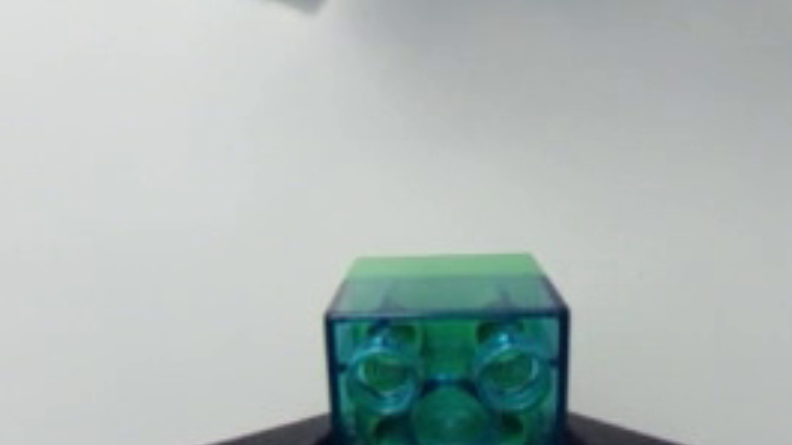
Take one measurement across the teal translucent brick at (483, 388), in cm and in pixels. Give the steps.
Physical size ≈ 3.2 cm
Opposite edges: (330, 388), (566, 388)
Size in pixels = 566 - 330 = 236 px
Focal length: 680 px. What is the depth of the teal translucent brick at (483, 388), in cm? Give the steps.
Depth = focal length × physical size / size in pixels = 680 × 3.2 / 236 = 9.2 cm
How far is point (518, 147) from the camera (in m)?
0.186
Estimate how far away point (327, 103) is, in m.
0.190
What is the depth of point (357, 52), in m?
0.192
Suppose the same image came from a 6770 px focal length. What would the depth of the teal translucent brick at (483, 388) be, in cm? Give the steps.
Depth = focal length × physical size / size in pixels = 6770 × 3.2 / 236 = 91.8 cm
